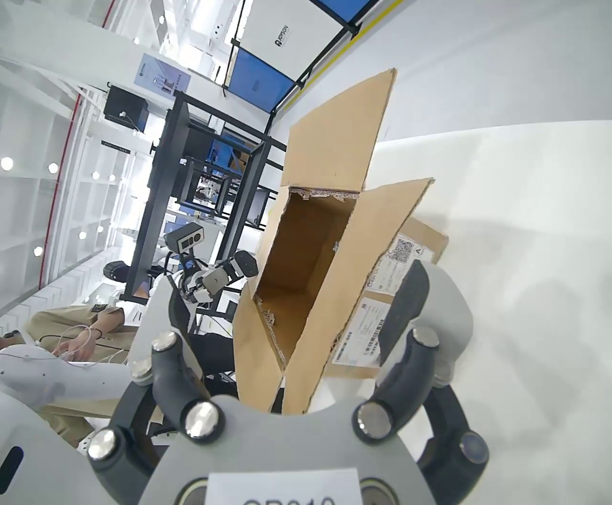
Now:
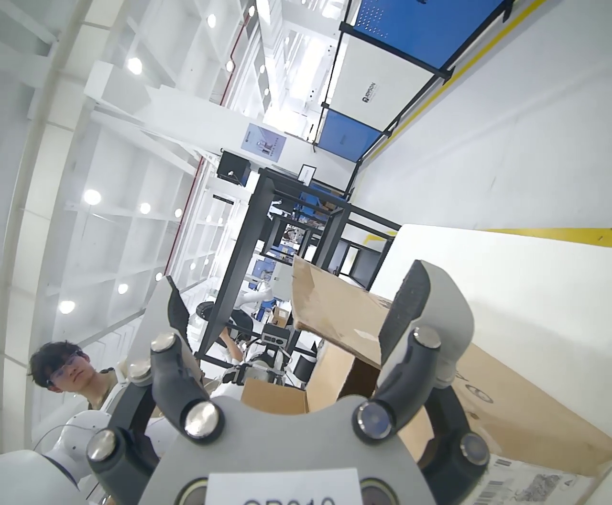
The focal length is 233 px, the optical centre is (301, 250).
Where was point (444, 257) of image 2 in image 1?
hidden
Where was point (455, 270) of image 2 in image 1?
hidden
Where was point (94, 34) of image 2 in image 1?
out of view
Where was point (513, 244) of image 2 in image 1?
[386, 145]
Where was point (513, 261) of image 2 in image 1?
[385, 155]
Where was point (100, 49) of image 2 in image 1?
out of view
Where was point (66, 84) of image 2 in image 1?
out of view
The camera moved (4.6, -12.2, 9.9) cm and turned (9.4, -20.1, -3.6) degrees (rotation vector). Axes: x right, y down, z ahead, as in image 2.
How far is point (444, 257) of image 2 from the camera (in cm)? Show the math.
Same point in image 1: hidden, so can't triangulate
Depth by eye ≈ 45.7 cm
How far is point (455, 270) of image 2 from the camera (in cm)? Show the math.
Same point in image 1: hidden, so can't triangulate
Depth by eye ≈ 41.3 cm
